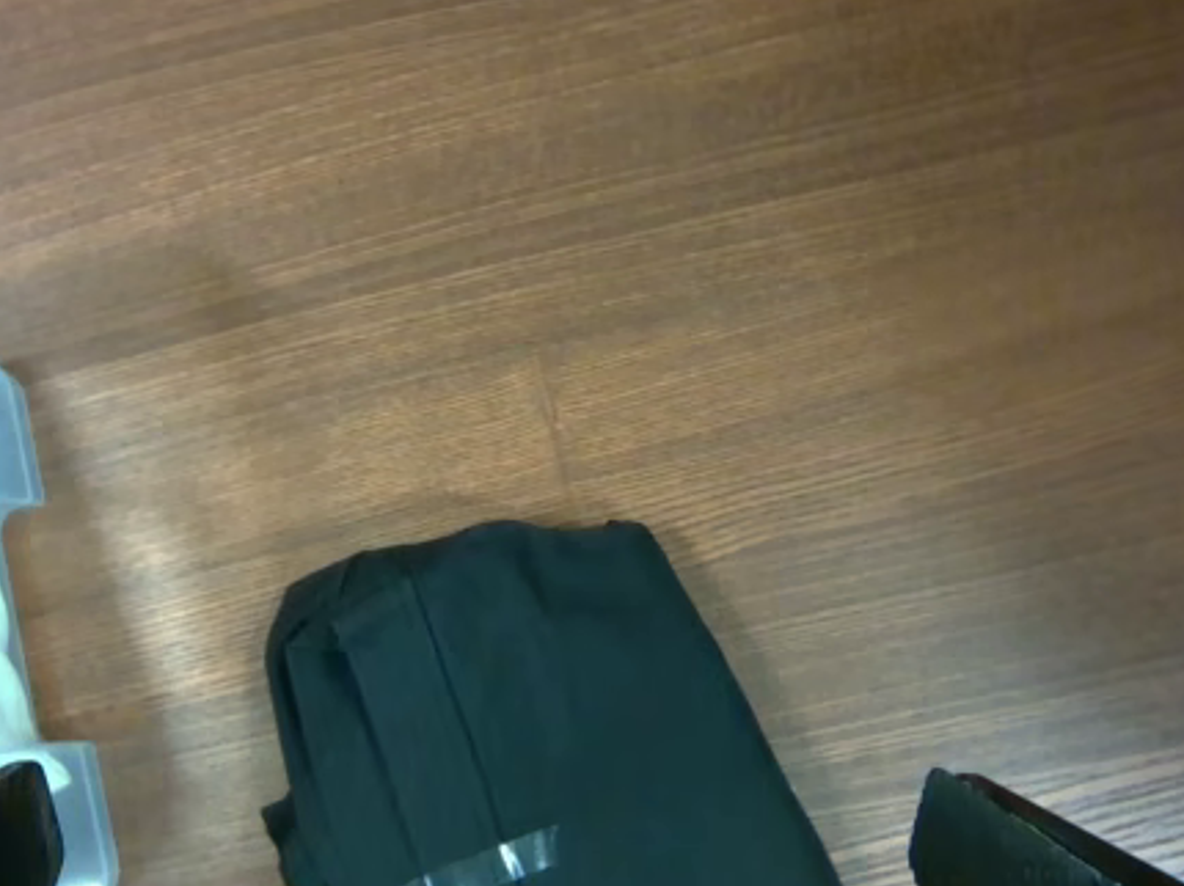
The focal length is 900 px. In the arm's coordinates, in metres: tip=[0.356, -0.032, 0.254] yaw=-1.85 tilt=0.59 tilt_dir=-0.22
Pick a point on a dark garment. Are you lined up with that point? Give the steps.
Dark garment: pixel (505, 692)
Spot straight below the gripper: (531, 682)
Error right in the image ≈ -0.008 m
Error up in the image ≈ -0.003 m
Image right, in the arm's axes = (cos(yaw), sin(yaw)) = (cos(-1.85), sin(-1.85)) = (-0.276, -0.961)
Image up, in the arm's axes = (-sin(yaw), cos(yaw)) = (0.961, -0.276)
Move = error right × image right + error up × image up = -0.008 × (-0.276, -0.961) + (-0.003) × (0.961, -0.276) = (-0.001, 0.009) m
Target = tip + move = (0.356, -0.032) + (-0.001, 0.009) = (0.355, -0.023) m
Distance to move = √((-0.001)² + 0.009²) = 0.009 m
Lined up (within 0.02 m)? 0.009 < 0.02, so yes
